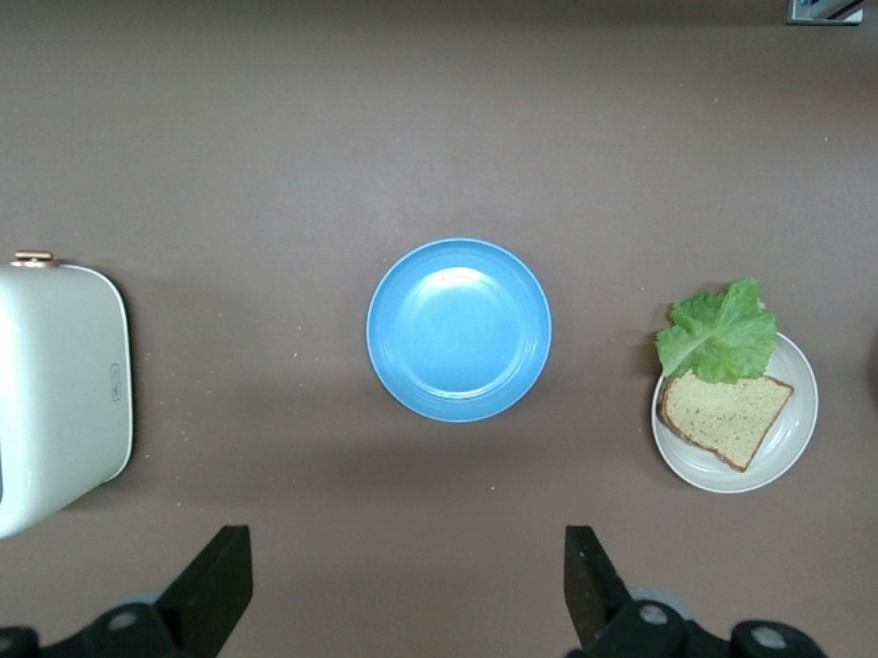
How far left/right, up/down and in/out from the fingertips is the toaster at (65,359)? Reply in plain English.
31.6 cm left, 1.6 cm up and 29.0 cm forward, relative to the hand.
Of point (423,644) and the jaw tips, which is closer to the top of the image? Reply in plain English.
The jaw tips are nearer the top of the image than point (423,644).
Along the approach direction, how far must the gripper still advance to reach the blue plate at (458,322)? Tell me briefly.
Approximately 42.7 cm.
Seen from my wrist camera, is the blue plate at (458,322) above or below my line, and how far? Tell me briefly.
3.8 cm up.
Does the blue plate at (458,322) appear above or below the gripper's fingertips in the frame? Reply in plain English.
In the frame, the blue plate at (458,322) is above the gripper's fingertips.
